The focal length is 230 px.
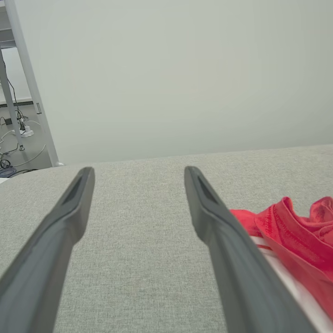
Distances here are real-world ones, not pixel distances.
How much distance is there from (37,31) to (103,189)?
1.660 ft

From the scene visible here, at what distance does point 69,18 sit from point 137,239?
0.594 m

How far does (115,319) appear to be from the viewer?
0.212 meters

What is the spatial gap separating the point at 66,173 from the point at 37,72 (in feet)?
1.208

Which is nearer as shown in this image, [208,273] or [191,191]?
[191,191]

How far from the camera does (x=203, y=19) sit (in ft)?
1.919

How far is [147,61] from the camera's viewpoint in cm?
62.2

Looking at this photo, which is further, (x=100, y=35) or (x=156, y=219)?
(x=100, y=35)

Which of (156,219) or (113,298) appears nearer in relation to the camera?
(113,298)

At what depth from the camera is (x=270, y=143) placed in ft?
2.557

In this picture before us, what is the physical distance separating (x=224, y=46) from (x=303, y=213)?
487 mm

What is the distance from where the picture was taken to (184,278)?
0.248 m

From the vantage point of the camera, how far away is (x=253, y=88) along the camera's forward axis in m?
0.689

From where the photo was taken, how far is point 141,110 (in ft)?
2.268

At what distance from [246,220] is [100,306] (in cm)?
18.7

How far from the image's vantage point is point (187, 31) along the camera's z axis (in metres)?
0.596

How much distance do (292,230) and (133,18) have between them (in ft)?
1.946

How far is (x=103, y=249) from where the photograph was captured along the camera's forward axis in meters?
0.279

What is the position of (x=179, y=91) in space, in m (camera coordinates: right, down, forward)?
(0.038, -0.221, 0.673)

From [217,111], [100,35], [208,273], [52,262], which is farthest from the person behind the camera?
[217,111]

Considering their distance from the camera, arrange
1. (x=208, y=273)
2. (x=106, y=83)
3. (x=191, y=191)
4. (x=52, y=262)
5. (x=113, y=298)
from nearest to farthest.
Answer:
(x=52, y=262) → (x=191, y=191) → (x=113, y=298) → (x=208, y=273) → (x=106, y=83)

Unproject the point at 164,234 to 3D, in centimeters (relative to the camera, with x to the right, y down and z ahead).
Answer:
(-0.3, 8.8, 29.7)

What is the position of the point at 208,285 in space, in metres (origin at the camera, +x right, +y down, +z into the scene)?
(0.042, 0.122, 0.242)
